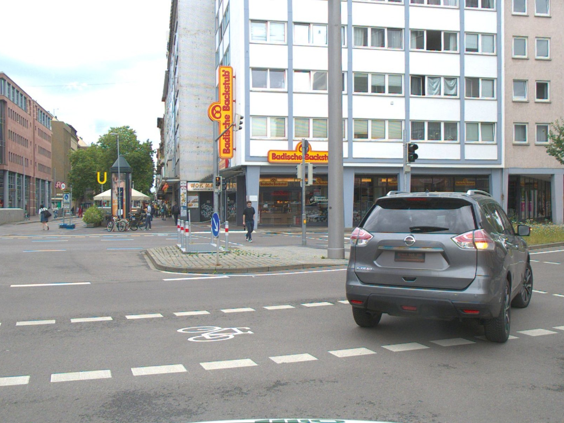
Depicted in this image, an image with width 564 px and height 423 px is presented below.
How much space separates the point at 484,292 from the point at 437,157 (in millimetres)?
32821

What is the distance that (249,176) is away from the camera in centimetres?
3492

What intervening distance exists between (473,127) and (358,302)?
34.4 meters

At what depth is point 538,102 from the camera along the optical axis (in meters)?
39.4

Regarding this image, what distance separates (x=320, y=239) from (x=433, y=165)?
1450cm

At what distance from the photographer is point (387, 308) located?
6504mm

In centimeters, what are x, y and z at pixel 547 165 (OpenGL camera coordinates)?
(1827, 302, -3963)

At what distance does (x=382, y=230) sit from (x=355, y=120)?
3009 centimetres

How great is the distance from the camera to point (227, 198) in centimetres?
4537

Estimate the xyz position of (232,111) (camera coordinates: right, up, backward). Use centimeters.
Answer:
(-320, 616, -3660)

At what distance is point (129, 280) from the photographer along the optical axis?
39.6 ft

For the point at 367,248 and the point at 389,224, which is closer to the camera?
the point at 367,248

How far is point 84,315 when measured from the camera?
7.92 metres

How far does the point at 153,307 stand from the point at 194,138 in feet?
133

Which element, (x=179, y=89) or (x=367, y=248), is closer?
(x=367, y=248)

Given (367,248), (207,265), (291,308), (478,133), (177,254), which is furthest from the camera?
(478,133)

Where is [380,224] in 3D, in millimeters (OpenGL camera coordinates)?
(1236, -149, -7140)

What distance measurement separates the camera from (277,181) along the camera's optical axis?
3907cm

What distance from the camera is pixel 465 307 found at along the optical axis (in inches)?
232

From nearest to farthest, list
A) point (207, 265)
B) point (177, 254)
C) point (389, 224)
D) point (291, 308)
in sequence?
point (389, 224) < point (291, 308) < point (207, 265) < point (177, 254)

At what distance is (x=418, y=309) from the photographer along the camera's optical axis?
240 inches

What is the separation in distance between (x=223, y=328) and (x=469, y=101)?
34405mm

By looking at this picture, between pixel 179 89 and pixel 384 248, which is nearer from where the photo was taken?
pixel 384 248
